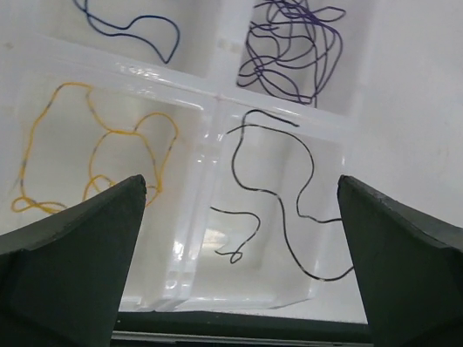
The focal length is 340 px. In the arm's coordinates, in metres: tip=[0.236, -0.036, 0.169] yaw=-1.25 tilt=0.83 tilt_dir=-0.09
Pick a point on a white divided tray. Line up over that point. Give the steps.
White divided tray: pixel (30, 44)
Where the gripper would land: (190, 152)
Error right in the picture ~ -0.088 m
Error up in the picture ~ 0.066 m
Picture right, in the arm's axes = (cos(yaw), sin(yaw)) = (cos(-1.25), sin(-1.25)) = (0.315, -0.949)
Picture up, in the arm's axes = (-sin(yaw), cos(yaw)) = (0.949, 0.315)
Move = error right * picture right + error up * picture up = -0.088 * (0.315, -0.949) + 0.066 * (0.949, 0.315) = (0.035, 0.104) m
Target = tip + move = (0.236, -0.036) + (0.035, 0.104) = (0.271, 0.068) m
Length of the move = sqrt(0.035**2 + 0.104**2) = 0.110 m
Lined up already (within 0.02 m)? 0.110 >= 0.02, so no
